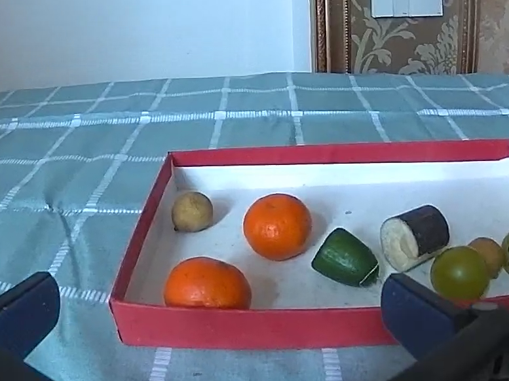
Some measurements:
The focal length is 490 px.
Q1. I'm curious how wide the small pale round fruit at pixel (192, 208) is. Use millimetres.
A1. 29 millimetres

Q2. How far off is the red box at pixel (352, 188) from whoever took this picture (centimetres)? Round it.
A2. 39 centimetres

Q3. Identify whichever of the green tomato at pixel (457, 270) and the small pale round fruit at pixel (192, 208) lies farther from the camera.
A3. The small pale round fruit

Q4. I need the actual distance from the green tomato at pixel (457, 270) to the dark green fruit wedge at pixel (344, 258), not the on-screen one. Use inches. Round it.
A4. 3 inches

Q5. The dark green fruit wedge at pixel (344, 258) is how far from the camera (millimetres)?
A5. 276 millimetres

